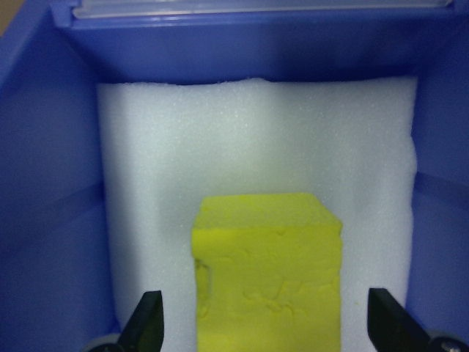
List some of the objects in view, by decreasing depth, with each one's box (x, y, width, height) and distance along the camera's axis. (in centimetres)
- white foam sheet: [98, 78, 318, 274], 18.6 cm
- blue plastic bin: [0, 0, 469, 352], 14.5 cm
- yellow foam block: [192, 194, 149, 158], 13.2 cm

